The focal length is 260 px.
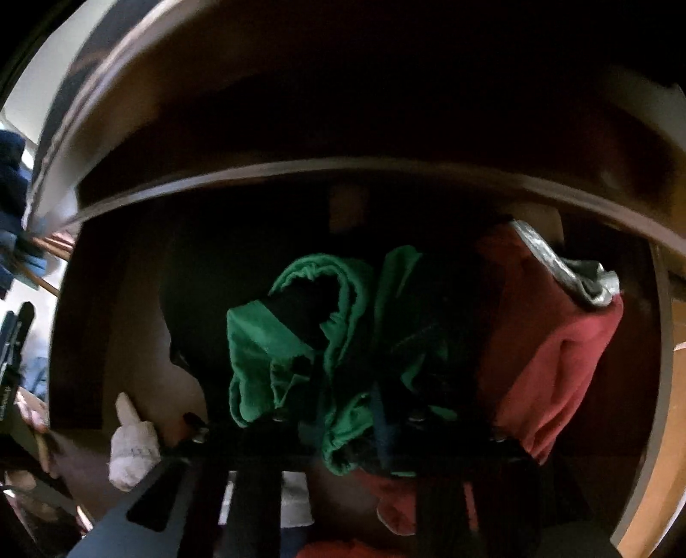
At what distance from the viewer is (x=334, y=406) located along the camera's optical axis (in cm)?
8.8

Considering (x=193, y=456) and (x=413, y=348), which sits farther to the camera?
(x=413, y=348)

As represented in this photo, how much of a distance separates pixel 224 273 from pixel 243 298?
0.055 ft

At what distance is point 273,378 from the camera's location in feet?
0.328

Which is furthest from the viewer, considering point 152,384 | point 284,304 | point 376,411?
point 152,384

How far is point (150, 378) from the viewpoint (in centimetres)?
16.0

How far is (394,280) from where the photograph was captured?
0.307 feet

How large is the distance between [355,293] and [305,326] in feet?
0.074

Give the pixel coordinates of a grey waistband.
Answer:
(557,266)

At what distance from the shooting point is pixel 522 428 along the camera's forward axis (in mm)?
66

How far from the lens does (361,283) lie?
93 mm

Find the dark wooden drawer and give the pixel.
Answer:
(81,326)

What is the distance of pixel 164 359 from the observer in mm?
158

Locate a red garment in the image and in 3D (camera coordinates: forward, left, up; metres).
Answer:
(557, 352), at (0.066, -0.070, -0.019)

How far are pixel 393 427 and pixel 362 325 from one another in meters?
0.038

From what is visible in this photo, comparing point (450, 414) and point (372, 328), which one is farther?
point (372, 328)

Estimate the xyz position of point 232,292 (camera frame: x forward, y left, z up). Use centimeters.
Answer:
(11.1, 5.2, 0.1)

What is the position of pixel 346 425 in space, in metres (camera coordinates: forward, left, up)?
(0.086, 0.000, -0.046)

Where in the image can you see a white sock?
[132, 447]

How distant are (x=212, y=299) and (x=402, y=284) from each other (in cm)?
8.6

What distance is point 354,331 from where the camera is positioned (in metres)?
0.092
